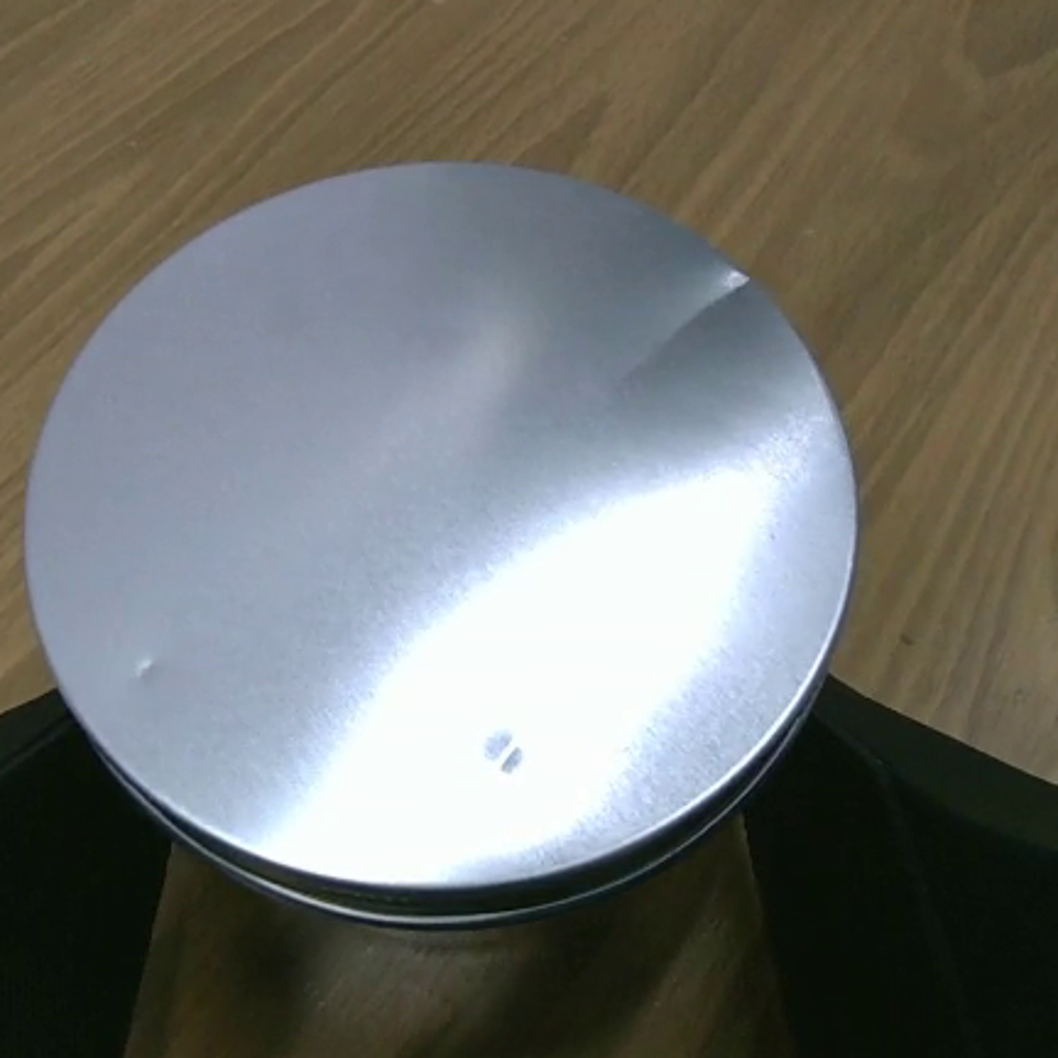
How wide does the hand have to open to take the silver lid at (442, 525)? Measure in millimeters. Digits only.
80
